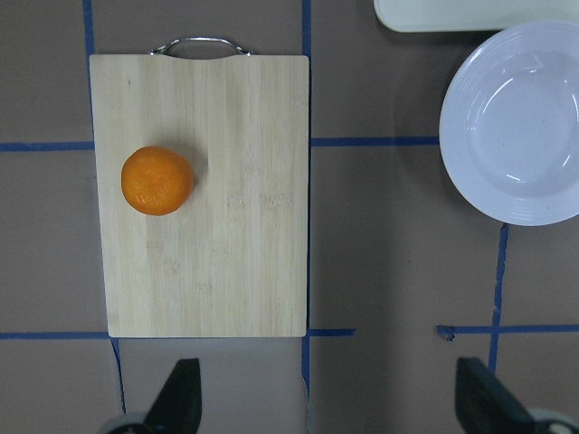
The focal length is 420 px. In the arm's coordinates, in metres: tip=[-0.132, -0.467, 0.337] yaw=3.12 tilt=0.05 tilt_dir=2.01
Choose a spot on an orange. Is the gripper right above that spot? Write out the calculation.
Orange: pixel (157, 180)
Spot straight below the gripper: (297, 222)
Error right in the picture ~ -0.140 m
Error up in the picture ~ 0.056 m
Picture right, in the arm's axes = (cos(yaw), sin(yaw)) = (cos(3.12), sin(3.12)) = (-1.000, 0.022)
Picture up, in the arm's axes = (-sin(yaw), cos(yaw)) = (-0.022, -1.000)
Move = error right * picture right + error up * picture up = -0.140 * (-1.000, 0.022) + 0.056 * (-0.022, -1.000) = (0.139, -0.059) m
New position = tip + move = (-0.132, -0.467) + (0.139, -0.059) = (0.007, -0.526) m
Length of the move = sqrt(0.139**2 + (-0.059)**2) = 0.151 m
Lined up (within 0.02 m)? 0.151 >= 0.02, so no
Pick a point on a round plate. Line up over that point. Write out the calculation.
Round plate: pixel (509, 117)
Spot straight below the gripper: (297, 222)
Error right in the picture ~ 0.246 m
Error up in the picture ~ 0.116 m
Picture right, in the arm's axes = (cos(yaw), sin(yaw)) = (cos(3.12), sin(3.12)) = (-1.000, 0.022)
Picture up, in the arm's axes = (-sin(yaw), cos(yaw)) = (-0.022, -1.000)
Move = error right * picture right + error up * picture up = 0.246 * (-1.000, 0.022) + 0.116 * (-0.022, -1.000) = (-0.249, -0.111) m
New position = tip + move = (-0.132, -0.467) + (-0.249, -0.111) = (-0.381, -0.578) m
Length of the move = sqrt((-0.249)**2 + (-0.111)**2) = 0.273 m
Already lined up (within 0.02 m)? 0.273 >= 0.02, so no
